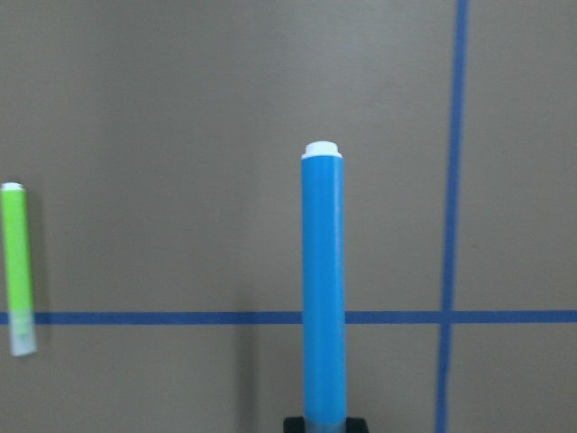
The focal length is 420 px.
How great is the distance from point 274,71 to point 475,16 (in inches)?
6.55

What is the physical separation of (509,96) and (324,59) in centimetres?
15.0

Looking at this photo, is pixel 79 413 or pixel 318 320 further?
pixel 79 413

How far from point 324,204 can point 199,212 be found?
8.21 inches

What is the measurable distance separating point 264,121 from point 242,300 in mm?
143

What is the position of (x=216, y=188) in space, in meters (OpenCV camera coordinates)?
(-0.057, -0.021, 0.329)

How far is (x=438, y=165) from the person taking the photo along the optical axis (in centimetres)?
32.8

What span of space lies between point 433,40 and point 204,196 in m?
0.220

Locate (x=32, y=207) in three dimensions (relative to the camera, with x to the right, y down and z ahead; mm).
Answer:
(-201, -6, 325)

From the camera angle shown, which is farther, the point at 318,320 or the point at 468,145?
the point at 468,145

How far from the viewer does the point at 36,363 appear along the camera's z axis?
326 mm

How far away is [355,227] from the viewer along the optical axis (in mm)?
329

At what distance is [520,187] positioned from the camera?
32.6 cm

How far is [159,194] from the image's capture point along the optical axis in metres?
0.329

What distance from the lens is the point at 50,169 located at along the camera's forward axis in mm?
325

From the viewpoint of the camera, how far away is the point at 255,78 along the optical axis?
32.9 cm

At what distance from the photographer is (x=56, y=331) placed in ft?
1.073

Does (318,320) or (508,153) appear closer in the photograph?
(318,320)

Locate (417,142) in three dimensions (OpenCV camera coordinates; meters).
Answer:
(0.101, -0.057, 0.327)

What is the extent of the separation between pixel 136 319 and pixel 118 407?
71 millimetres

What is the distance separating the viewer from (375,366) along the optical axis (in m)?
0.328
